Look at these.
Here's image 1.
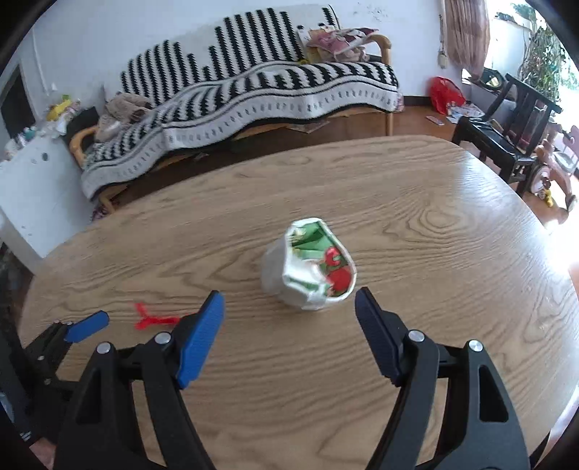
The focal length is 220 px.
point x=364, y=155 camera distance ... 0.314 m
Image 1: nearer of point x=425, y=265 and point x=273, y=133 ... point x=425, y=265
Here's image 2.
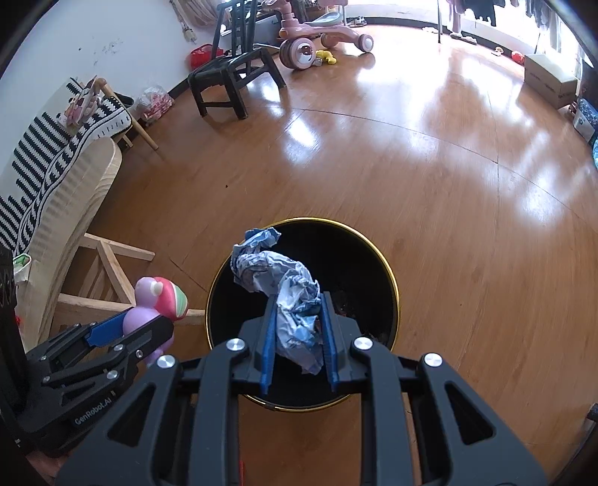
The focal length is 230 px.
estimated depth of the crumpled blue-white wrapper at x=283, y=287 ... 0.117 m
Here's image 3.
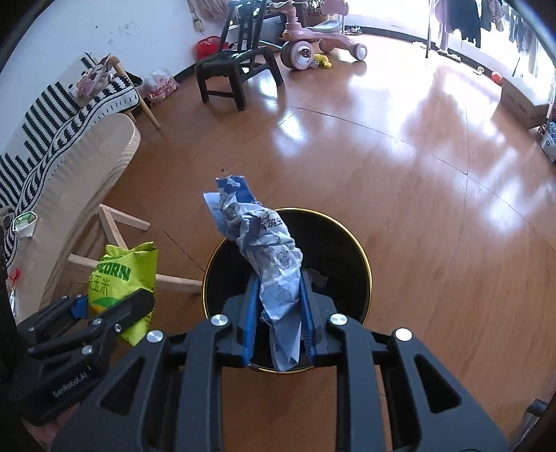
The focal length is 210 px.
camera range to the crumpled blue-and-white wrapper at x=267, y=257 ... 0.113 m
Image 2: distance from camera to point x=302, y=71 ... 1.112 m
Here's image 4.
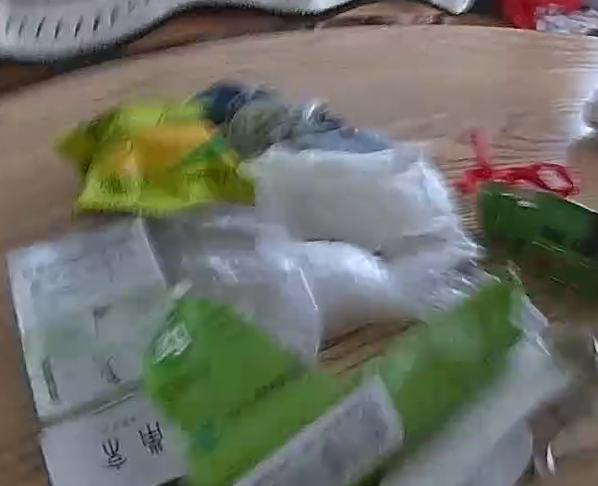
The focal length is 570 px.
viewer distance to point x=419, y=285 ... 0.198 m
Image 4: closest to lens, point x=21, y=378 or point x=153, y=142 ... point x=21, y=378
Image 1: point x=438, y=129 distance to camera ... 1.229 m
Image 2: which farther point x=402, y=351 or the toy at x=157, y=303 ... point x=402, y=351
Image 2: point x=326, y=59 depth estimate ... 1.077 m
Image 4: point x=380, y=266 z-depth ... 0.203 m
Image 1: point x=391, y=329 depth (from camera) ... 0.076 m
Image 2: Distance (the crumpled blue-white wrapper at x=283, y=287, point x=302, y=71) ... 1.479 m
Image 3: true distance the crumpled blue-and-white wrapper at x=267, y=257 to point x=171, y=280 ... 0.457 m
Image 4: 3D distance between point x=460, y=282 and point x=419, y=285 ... 0.016 m
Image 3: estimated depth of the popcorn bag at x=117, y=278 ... 0.113 m
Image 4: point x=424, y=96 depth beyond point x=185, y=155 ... 0.152 m
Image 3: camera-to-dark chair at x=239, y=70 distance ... 0.831 m
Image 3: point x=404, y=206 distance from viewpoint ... 0.567 m
